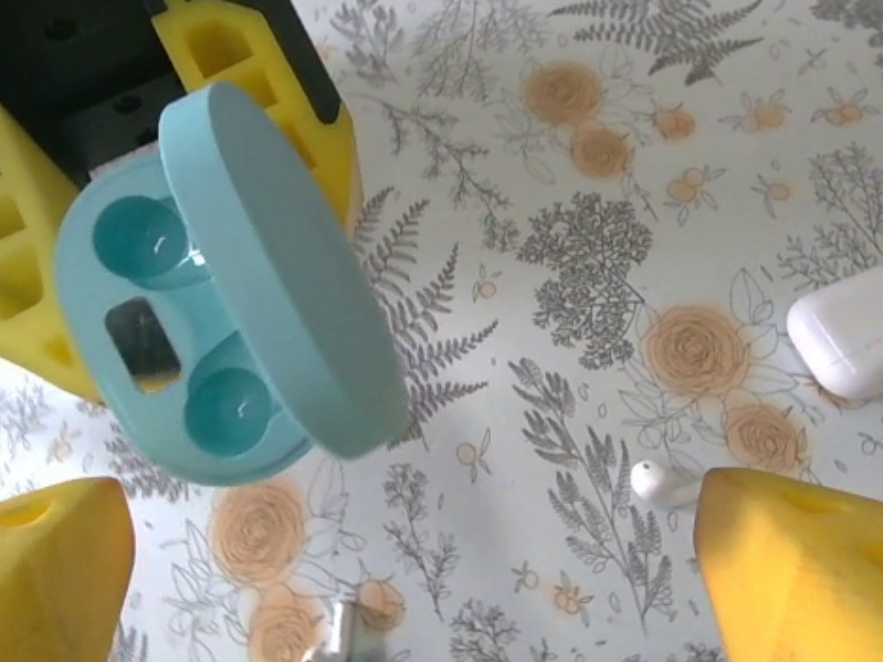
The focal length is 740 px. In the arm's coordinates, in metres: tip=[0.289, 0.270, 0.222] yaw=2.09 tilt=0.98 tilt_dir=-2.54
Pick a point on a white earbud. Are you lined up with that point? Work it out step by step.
White earbud: pixel (657, 483)
Spot straight below the gripper: (484, 609)
Error right in the image ≈ 0.068 m
Error up in the image ≈ 0.040 m
Image right, in the arm's axes = (cos(yaw), sin(yaw)) = (cos(2.09), sin(2.09)) = (-0.496, 0.868)
Image up, in the arm's axes = (-sin(yaw), cos(yaw)) = (-0.868, -0.496)
Move = error right × image right + error up × image up = 0.068 × (-0.496, 0.868) + 0.040 × (-0.868, -0.496) = (-0.068, 0.039) m
New position = tip + move = (0.289, 0.270) + (-0.068, 0.039) = (0.221, 0.309) m
Length of the move = √((-0.068)² + 0.039²) = 0.078 m
Lined up (within 0.02 m)? 0.078 ≥ 0.02, so no
